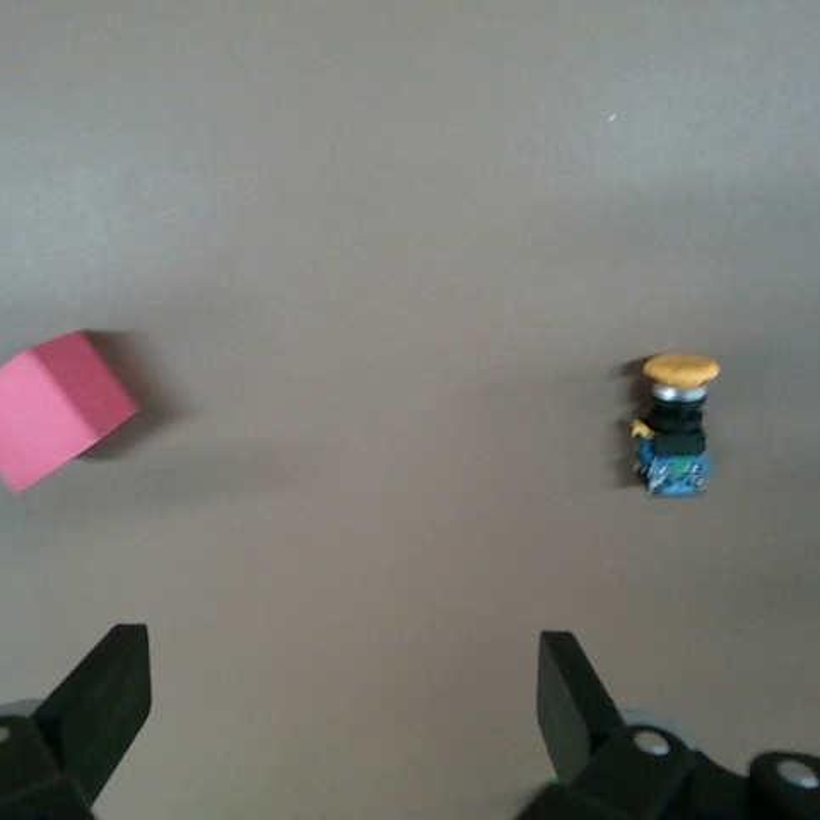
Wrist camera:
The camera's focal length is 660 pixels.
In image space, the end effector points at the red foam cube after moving up.
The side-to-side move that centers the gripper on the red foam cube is 16.1cm left.
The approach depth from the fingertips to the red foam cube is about 18.3cm.
